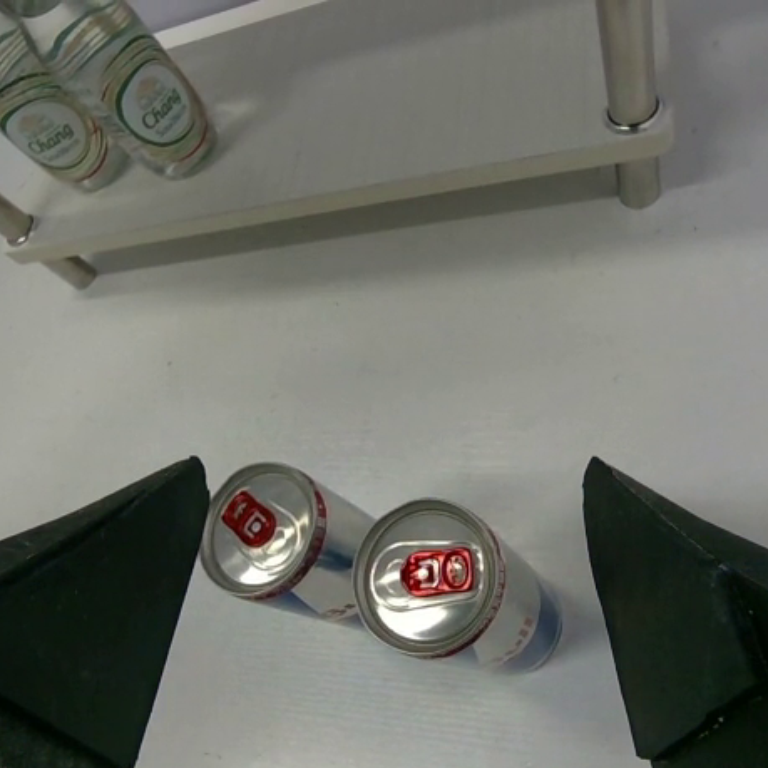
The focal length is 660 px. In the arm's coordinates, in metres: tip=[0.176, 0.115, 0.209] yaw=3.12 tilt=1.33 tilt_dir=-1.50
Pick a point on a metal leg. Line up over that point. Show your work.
Metal leg: at (641, 188)
Where the gripper would land: (489, 552)
Offset right in the image ≈ 0.072 m
Offset up in the image ≈ 0.234 m
Image right, in the arm's axes = (cos(yaw), sin(yaw)) = (cos(3.12), sin(3.12)) = (-1.000, 0.022)
Image up, in the arm's axes = (-sin(yaw), cos(yaw)) = (-0.022, -1.000)
Move = offset right * image right + offset up * image up = 0.072 * (-1.000, 0.022) + 0.234 * (-0.022, -1.000) = (-0.077, -0.232) m
New position = tip + move = (0.176, 0.115) + (-0.077, -0.232) = (0.099, -0.117) m
Length of the move = sqrt((-0.077)^2 + (-0.232)^2) = 0.244 m
Lined up to begin with (within 0.02 m)? 0.244 >= 0.02, so no
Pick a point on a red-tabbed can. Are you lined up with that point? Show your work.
Red-tabbed can: at (280, 542)
Where the gripper would land: (489, 552)
Offset right in the image ≈ -0.079 m
Offset up in the image ≈ 0.007 m
Image right, in the arm's axes = (cos(yaw), sin(yaw)) = (cos(3.12), sin(3.12)) = (-1.000, 0.022)
Image up, in the arm's axes = (-sin(yaw), cos(yaw)) = (-0.022, -1.000)
Move = offset right * image right + offset up * image up = -0.079 * (-1.000, 0.022) + 0.007 * (-0.022, -1.000) = (0.079, -0.009) m
New position = tip + move = (0.176, 0.115) + (0.079, -0.009) = (0.255, 0.106) m
Length of the move = sqrt(0.079^2 + (-0.009)^2) = 0.080 m
Lined up (within 0.02 m)? 0.080 >= 0.02, so no
